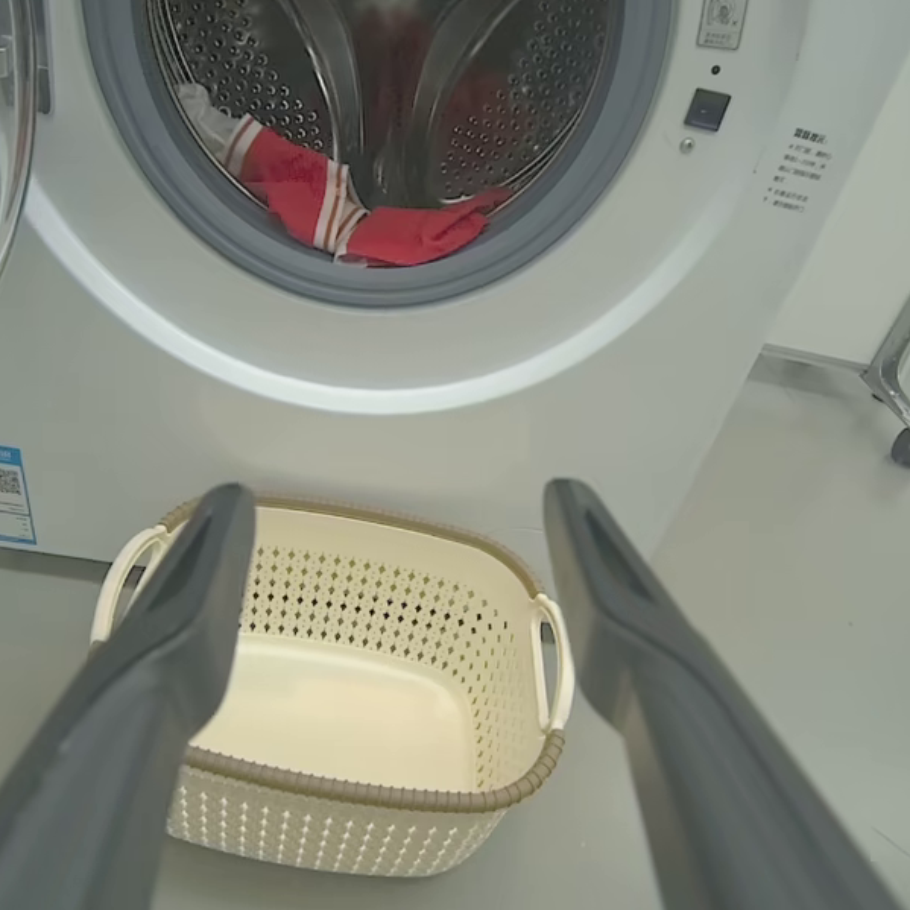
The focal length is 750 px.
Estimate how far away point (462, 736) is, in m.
0.577
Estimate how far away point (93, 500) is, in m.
0.599
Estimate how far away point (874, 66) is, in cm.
41.7
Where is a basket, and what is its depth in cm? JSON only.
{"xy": [380, 739], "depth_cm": 56.3}
